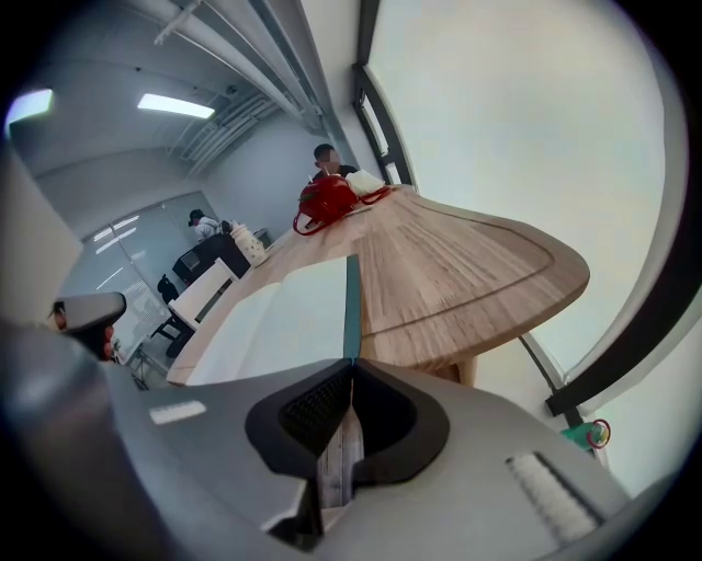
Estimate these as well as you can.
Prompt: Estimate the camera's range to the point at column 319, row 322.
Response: The point at column 319, row 322 appears at a camera distance of 17.7 centimeters.

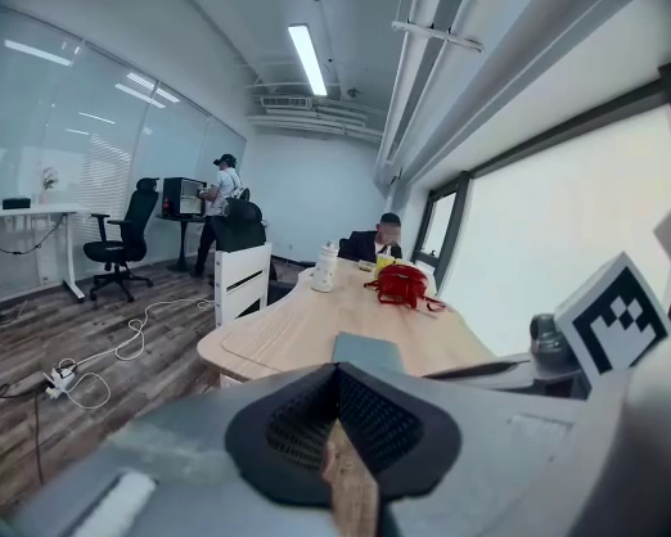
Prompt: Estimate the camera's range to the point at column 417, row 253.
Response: The point at column 417, row 253 appears at a camera distance of 241.2 centimeters.

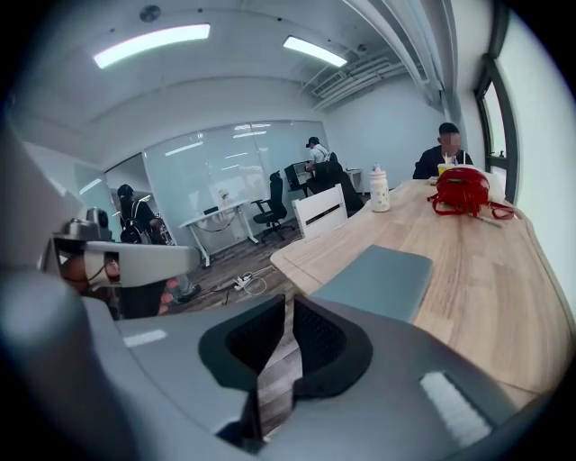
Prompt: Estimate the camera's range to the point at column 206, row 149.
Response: The point at column 206, row 149 appears at a camera distance of 209.8 centimeters.

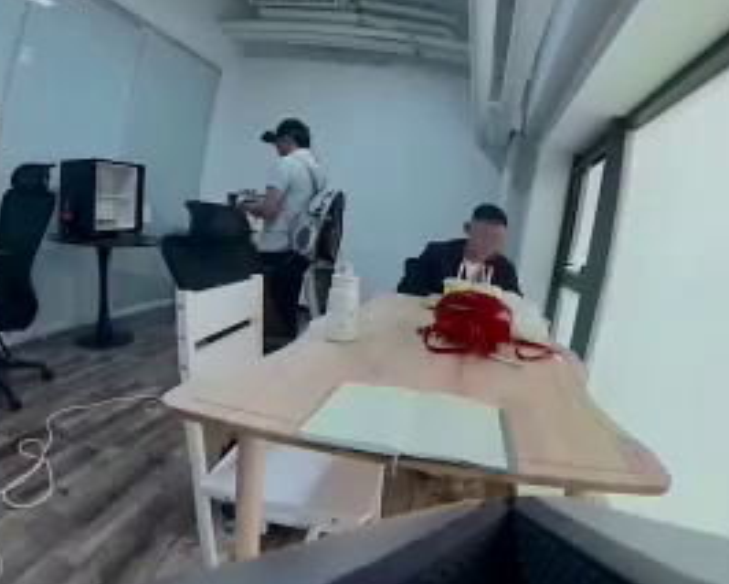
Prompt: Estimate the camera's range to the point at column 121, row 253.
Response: The point at column 121, row 253 appears at a camera distance of 340.2 centimeters.

